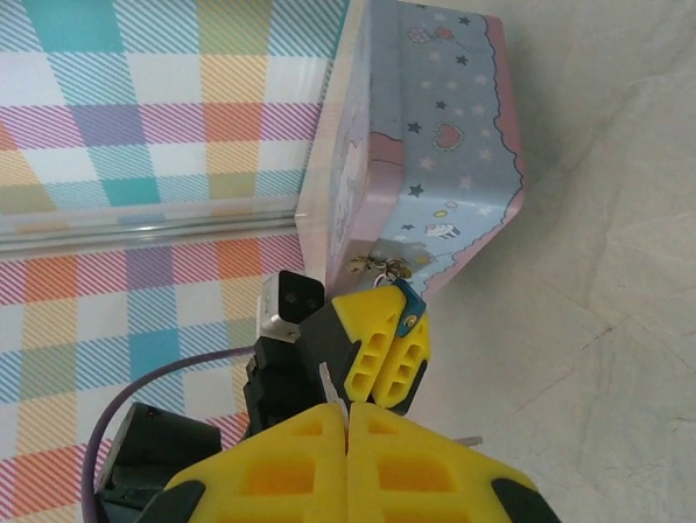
Of the spot at [153, 83] and the spot at [540, 489], which sits deeper in the scene? -> The spot at [153, 83].
How far into the scene is the spot at [661, 168], counting from the camera? [centimetres] -> 19.1 cm.
Please tell me the depth of the spot at [65, 53] as seen from the camera. [centimetres] -> 52.8 cm.
